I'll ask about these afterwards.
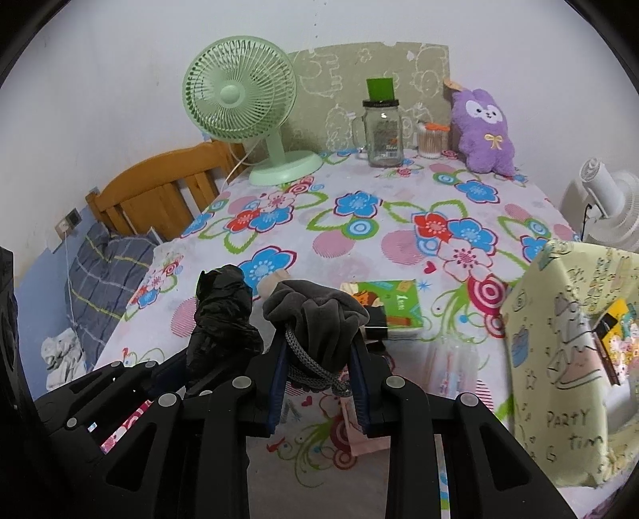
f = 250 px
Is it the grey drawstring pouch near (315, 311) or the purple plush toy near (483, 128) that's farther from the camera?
purple plush toy

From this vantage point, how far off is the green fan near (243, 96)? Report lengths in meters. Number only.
0.318

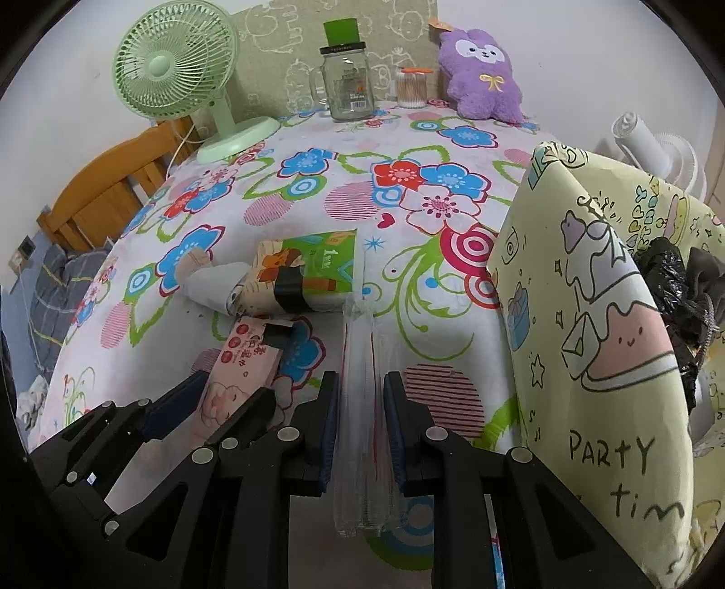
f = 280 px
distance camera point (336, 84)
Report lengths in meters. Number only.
0.327

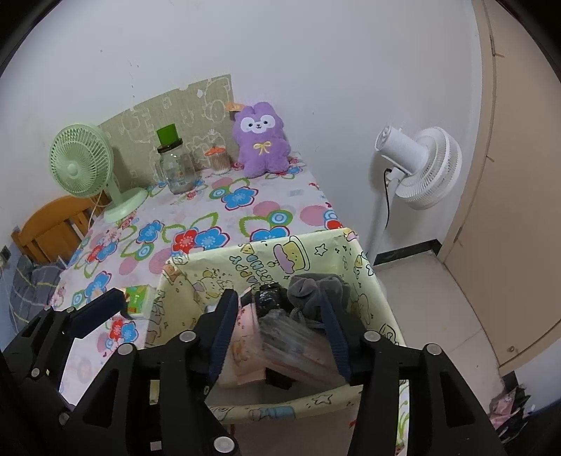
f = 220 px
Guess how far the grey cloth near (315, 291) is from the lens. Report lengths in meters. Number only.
0.176

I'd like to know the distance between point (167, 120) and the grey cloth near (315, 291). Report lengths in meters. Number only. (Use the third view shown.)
0.647

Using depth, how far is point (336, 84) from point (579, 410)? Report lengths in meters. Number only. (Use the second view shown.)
0.477

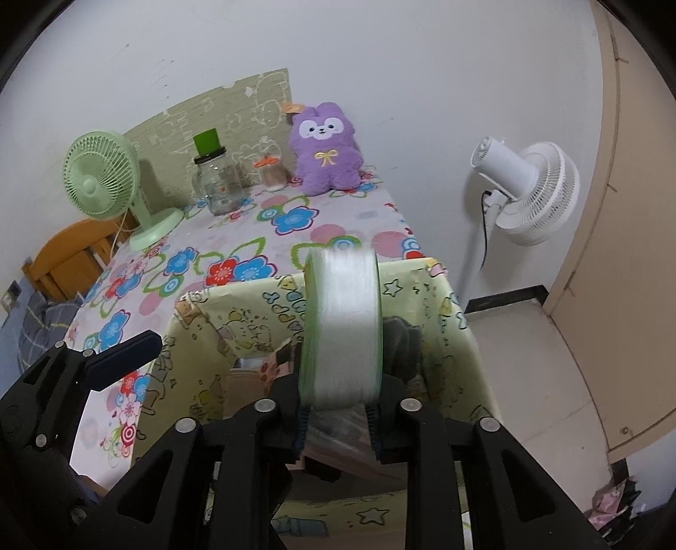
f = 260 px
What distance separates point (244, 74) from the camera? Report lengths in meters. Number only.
0.413

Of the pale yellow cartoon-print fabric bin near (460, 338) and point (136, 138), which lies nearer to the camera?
pale yellow cartoon-print fabric bin near (460, 338)

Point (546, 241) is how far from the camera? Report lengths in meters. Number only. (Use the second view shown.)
0.086

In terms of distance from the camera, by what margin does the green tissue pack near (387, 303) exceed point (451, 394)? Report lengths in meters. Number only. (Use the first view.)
0.062

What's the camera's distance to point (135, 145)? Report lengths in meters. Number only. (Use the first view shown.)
0.613

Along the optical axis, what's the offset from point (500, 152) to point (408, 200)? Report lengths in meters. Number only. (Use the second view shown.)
-0.045

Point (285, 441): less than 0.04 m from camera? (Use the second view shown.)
no

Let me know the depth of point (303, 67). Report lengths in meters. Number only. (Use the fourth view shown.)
0.421

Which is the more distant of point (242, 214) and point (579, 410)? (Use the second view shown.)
point (242, 214)

